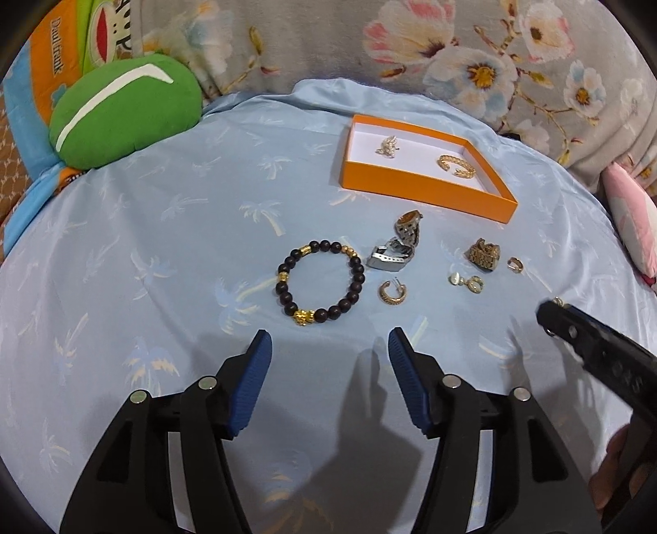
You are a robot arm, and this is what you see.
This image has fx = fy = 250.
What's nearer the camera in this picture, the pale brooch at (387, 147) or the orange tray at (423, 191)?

The orange tray

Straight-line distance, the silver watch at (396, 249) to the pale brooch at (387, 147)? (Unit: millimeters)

About 214 millimeters

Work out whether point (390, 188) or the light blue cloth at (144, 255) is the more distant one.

Point (390, 188)

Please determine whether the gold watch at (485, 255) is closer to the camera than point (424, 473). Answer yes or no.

No

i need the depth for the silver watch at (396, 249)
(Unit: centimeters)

About 18.5 centimeters

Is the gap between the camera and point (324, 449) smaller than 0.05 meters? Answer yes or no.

No

